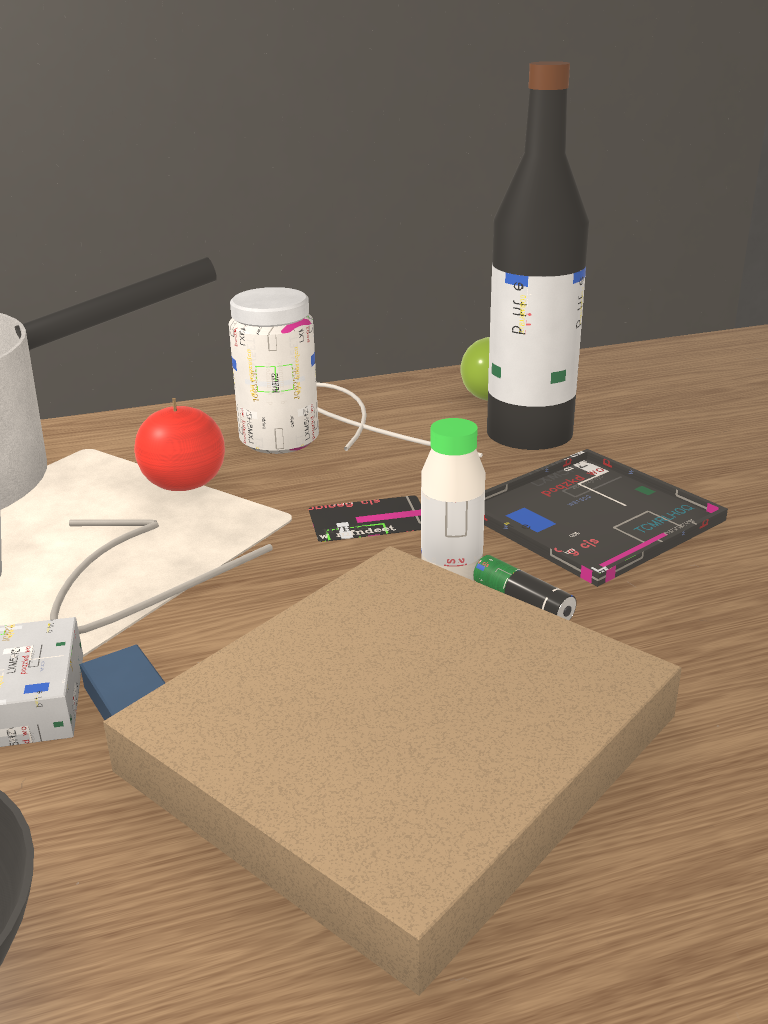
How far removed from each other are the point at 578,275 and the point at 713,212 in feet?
2.299

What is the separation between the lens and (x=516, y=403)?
2.821ft

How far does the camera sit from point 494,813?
45.9 cm

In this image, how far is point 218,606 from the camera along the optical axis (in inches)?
26.49

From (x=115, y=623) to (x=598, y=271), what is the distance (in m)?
0.962

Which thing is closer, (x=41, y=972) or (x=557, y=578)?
(x=41, y=972)

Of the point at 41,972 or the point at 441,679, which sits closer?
the point at 41,972

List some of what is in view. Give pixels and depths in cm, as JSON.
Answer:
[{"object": "tray", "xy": [596, 515], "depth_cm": 76.6}]

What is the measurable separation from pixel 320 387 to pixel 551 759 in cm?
59.3

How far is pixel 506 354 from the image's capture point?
84.6 centimetres

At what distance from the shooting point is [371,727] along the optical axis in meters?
0.511

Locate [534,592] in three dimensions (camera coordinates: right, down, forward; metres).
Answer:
(0.095, 0.051, 0.648)

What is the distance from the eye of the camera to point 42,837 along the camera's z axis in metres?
0.498

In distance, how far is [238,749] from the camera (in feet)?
1.637

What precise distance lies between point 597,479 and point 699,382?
25.5 cm

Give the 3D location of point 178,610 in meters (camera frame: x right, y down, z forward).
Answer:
(-0.134, 0.064, 0.669)

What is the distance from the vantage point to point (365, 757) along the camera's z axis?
492 mm
